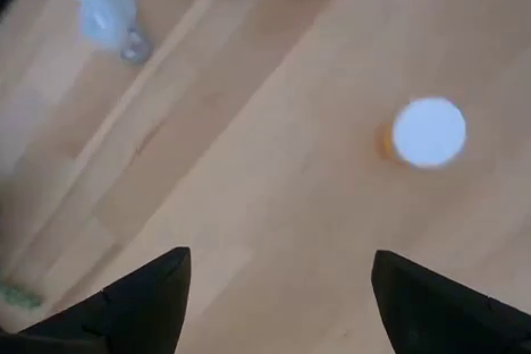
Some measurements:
**Which of the white cap located at (429,126) or the white bottle located at (108,11) does not have the other one to its right, from the camera's view?**
the white cap

**Plotting raw top-origin pixel (x, y) centers on a standard y-up chart, which point sits nearer the chart's bottom, the white cap located at (429,126) or the white bottle located at (108,11)?**
the white bottle

**If you widened the canvas to add room next to the white cap located at (429,126) on the side away from the white bottle located at (108,11), which edge would you extend, right or left?**
right

